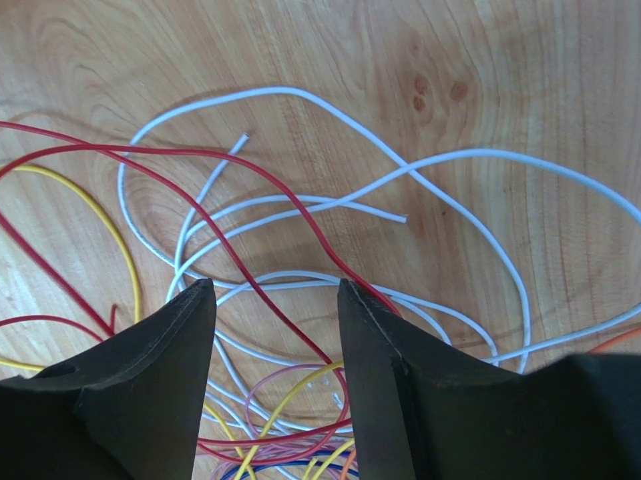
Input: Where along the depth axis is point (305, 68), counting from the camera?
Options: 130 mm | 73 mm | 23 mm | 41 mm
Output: 130 mm
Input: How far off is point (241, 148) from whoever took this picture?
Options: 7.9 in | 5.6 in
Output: 5.6 in
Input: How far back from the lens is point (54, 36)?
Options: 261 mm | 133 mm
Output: 133 mm
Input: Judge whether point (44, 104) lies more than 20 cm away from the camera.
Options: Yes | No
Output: No
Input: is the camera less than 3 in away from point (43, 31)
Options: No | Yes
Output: No
